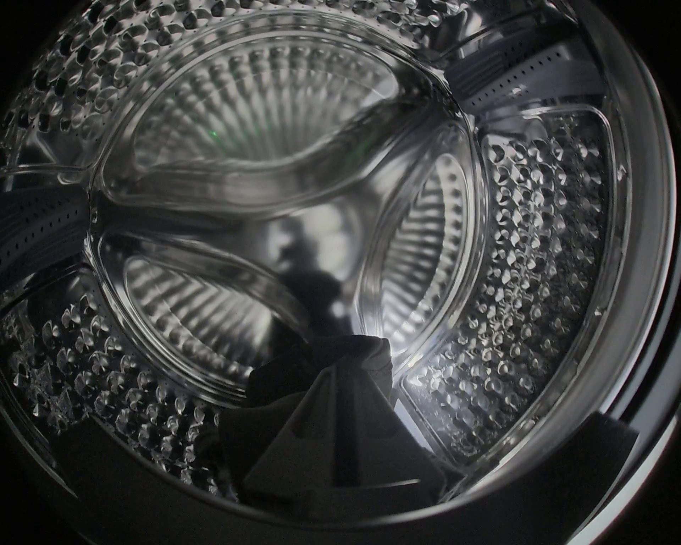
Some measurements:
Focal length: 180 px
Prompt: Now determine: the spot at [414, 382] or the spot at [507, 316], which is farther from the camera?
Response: The spot at [414, 382]

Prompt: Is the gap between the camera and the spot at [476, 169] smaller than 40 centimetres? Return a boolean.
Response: True

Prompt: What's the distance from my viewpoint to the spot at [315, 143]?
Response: 14.1 centimetres

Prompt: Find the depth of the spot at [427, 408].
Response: 21.5 centimetres

